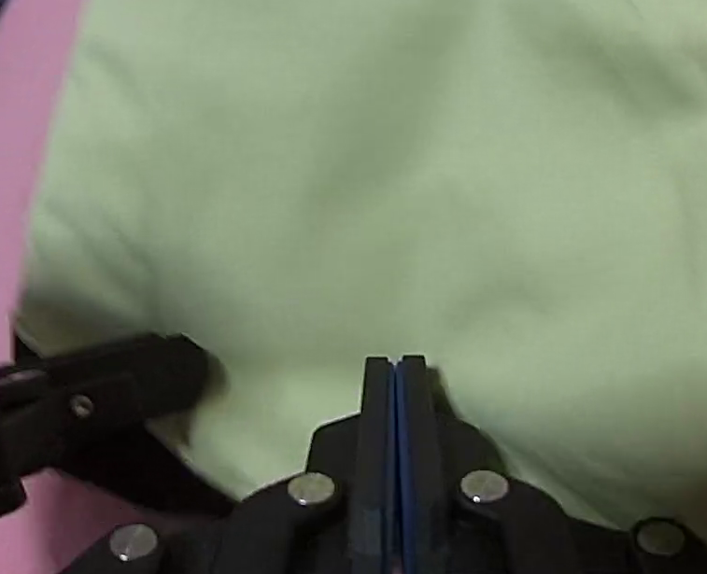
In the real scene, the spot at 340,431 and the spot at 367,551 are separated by 3 cm, point to point.
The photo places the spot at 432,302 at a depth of 13 cm.
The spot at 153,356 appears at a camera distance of 14 cm.
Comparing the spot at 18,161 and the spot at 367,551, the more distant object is the spot at 18,161.
